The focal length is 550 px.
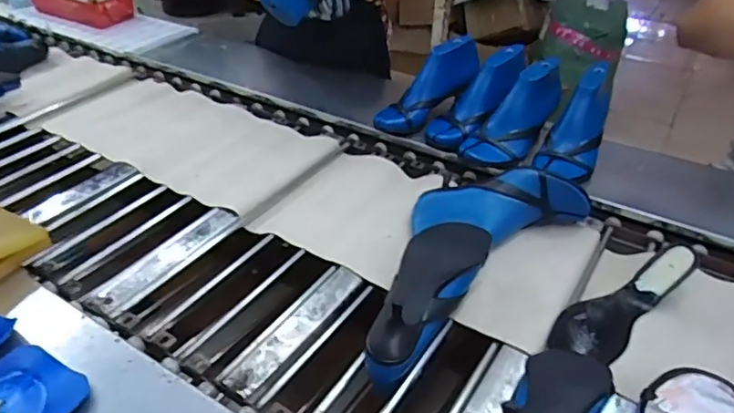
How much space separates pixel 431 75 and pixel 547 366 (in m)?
0.631

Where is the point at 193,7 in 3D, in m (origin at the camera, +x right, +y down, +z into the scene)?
(-0.596, -0.684, 1.890)

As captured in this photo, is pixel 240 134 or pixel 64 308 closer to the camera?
pixel 64 308

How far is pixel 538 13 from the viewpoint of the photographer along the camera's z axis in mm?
2453

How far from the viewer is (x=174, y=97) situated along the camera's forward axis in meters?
1.310

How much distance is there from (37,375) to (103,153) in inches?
23.16

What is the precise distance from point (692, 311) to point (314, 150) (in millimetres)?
715

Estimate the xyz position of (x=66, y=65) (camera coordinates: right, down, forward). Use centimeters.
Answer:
(-78.3, -36.8, 141.8)

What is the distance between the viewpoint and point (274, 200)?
1005mm

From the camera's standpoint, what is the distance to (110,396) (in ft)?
2.057

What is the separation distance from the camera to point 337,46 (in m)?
1.419

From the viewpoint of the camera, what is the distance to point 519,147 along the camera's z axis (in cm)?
102.6

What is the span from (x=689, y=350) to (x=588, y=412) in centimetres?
26.4

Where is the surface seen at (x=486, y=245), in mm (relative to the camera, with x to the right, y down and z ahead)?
(170, 56, 791)

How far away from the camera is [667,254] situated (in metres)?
0.782

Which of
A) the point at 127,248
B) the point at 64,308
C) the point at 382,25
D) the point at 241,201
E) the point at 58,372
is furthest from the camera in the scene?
the point at 382,25

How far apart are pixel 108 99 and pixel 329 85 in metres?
0.542

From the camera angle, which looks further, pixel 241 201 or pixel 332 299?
pixel 241 201

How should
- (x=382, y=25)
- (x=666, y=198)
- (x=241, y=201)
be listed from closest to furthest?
1. (x=241, y=201)
2. (x=666, y=198)
3. (x=382, y=25)

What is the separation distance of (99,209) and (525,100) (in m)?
0.793

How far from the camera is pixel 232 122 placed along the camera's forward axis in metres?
1.221

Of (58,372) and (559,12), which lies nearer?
(58,372)

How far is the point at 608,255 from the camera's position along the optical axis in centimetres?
89.6
